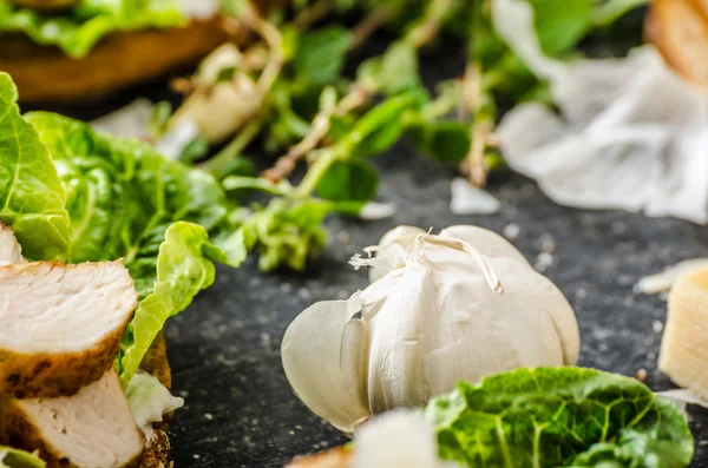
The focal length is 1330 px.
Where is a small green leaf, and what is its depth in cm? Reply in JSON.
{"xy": [380, 126], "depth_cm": 37.9}
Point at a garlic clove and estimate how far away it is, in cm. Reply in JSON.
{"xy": [401, 343], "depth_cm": 25.7}
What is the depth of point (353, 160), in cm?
37.9
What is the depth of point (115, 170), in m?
0.315
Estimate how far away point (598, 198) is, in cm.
40.2
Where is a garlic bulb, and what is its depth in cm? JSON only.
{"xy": [426, 325], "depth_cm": 25.9}
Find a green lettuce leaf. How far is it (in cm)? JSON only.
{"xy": [139, 221], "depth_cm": 31.0}
